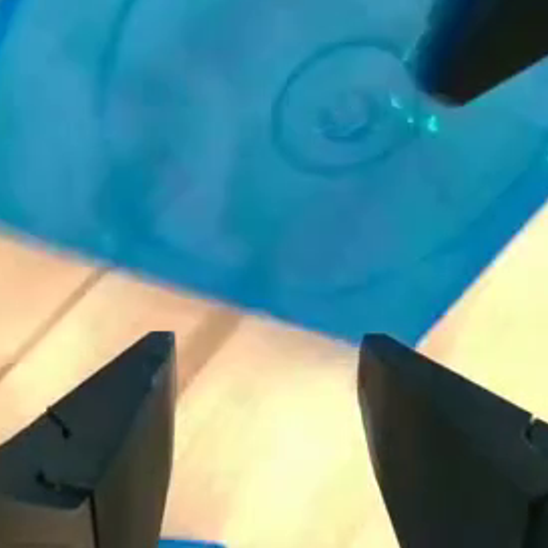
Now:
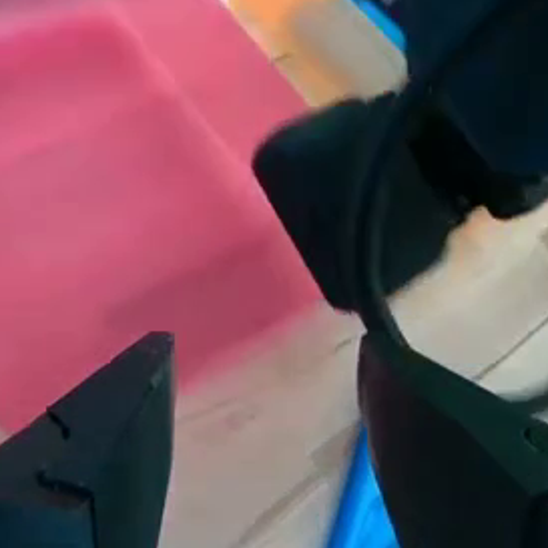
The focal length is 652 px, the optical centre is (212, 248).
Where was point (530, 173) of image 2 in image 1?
moved
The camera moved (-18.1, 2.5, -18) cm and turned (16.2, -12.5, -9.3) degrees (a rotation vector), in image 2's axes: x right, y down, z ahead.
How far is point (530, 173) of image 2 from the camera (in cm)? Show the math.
In image 1: it moved, so can't triangulate
Depth ~ 12.8 cm
